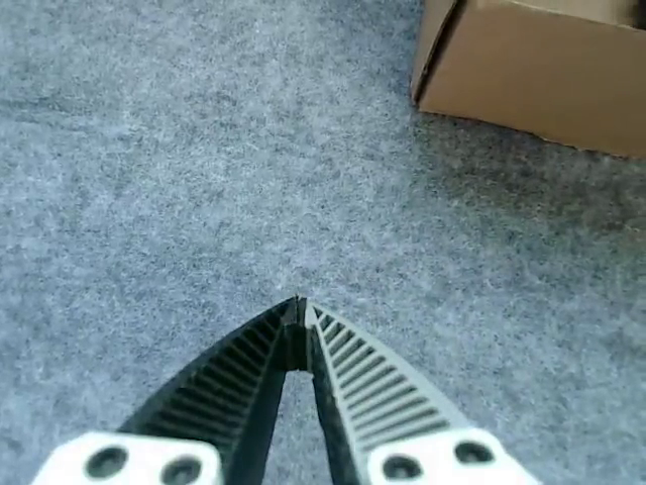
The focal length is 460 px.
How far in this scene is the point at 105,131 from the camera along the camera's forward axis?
159 millimetres

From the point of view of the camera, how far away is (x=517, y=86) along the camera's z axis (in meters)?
0.13

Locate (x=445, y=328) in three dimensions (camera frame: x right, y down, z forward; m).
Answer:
(0.043, 0.030, 0.150)

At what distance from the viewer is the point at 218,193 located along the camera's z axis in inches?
6.16

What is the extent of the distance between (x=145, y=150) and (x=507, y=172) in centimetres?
12.6

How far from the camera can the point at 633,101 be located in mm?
129

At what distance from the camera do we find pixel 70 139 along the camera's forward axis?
159 millimetres

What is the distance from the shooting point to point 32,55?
164 millimetres

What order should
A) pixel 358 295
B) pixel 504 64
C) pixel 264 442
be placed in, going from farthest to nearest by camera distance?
pixel 358 295 > pixel 504 64 > pixel 264 442

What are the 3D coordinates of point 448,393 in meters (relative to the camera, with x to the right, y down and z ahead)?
(0.043, 0.050, 0.146)

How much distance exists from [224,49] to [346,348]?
119mm

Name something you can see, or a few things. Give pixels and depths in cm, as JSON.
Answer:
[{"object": "grey table", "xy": [152, 153], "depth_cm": 15.8}]

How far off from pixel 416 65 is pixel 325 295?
86mm

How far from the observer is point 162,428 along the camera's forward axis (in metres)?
0.08

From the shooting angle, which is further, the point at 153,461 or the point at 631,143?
the point at 631,143

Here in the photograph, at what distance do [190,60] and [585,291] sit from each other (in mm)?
159

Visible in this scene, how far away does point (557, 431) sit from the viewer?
145 mm

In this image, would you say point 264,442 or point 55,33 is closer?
point 264,442
